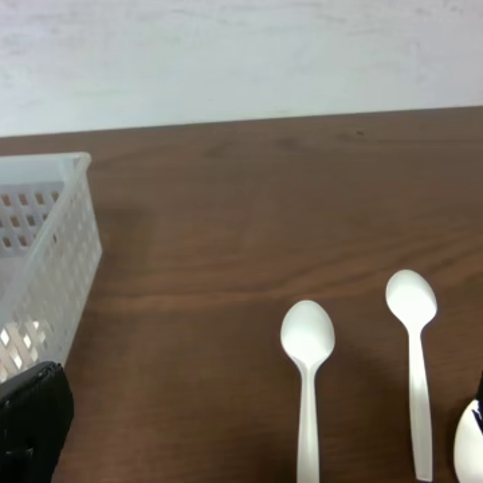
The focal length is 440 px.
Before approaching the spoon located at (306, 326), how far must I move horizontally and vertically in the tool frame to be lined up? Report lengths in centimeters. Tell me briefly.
You'd move 2.8 cm right and 11.3 cm down.
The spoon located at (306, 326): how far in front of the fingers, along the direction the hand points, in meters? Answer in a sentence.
Along the gripper's pointing direction, the spoon located at (306, 326) lies ahead of the fingertips by 0.184 m.
